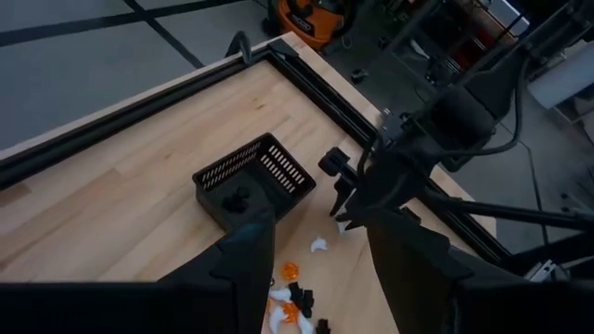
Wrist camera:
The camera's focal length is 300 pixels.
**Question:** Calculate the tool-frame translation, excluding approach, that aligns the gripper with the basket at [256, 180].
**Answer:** Aligning the claw with the basket at [256, 180] in the end effector's frame takes 7.9cm left and 12.3cm down.

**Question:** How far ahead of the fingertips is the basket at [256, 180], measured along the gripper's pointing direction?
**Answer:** The remaining forward travel before the fingers are even with the basket at [256, 180] is 34.5cm.

